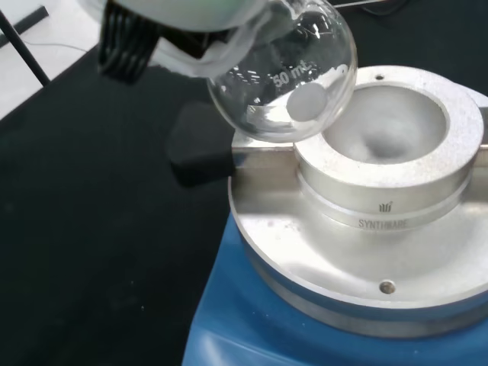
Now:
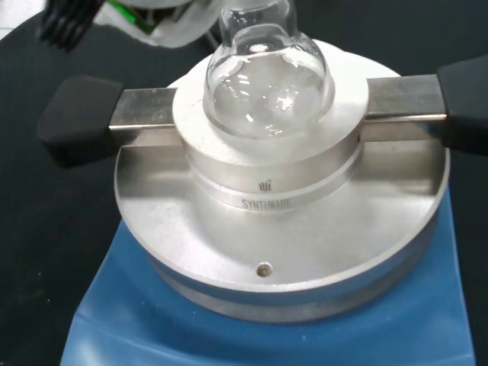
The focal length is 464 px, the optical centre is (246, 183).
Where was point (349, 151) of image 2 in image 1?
[464, 176]
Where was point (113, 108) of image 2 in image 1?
[233, 132]
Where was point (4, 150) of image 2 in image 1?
[89, 163]
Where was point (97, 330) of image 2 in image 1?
[215, 337]
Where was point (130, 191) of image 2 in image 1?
[246, 208]
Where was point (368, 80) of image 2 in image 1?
[480, 109]
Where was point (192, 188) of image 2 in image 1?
[305, 207]
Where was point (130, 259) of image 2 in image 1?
[236, 271]
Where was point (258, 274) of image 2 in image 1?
[382, 290]
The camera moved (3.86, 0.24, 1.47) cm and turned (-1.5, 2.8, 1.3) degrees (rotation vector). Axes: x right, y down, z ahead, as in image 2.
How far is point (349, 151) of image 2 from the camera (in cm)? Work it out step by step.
Same point in image 1: (464, 176)
Lens distortion: small
Without the rotation = (464, 176) rotated by (1.5, -2.8, -1.3) degrees = (437, 160)
Shift in x = 437 − 349 = 88 px
Pixels from centre = 437 − 246 = 191 px
Depth = (focal length × move right − pixels from centre × move ahead) / shift = (464 × 3.86 − 191 × 1.47) / 88 = (1791.04 − 280.77) / 88 = 1510.27 / 88 = 17.2 cm
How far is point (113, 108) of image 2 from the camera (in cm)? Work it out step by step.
Same point in image 1: (233, 132)
Lens distortion: small
Without the rotation = (233, 132) rotated by (1.5, -2.8, -1.3) degrees = (209, 120)
Shift in x = 209 − 113 = 96 px
Pixels from centre = 209 − 246 = -37 px
Depth = (focal length × move right − pixels from centre × move ahead) / shift = (464 × 3.86 − (-37) × 1.47) / 96 = (1791.04 − (-54.39)) / 96 = 1845.43 / 96 = 19.2 cm
